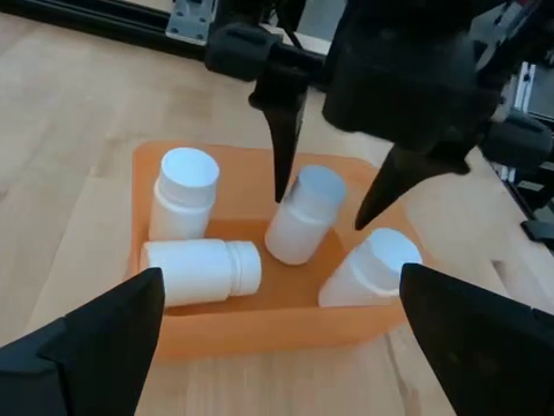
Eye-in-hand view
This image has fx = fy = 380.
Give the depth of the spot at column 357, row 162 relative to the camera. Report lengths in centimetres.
About 31.1 cm
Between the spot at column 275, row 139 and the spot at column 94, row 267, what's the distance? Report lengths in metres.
About 0.144 m
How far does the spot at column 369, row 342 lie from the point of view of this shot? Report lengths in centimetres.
About 26.9 cm
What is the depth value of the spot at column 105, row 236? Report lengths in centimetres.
About 25.5 cm
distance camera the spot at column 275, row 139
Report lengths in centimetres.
About 22.6 cm
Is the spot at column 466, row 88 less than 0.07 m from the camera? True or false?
False
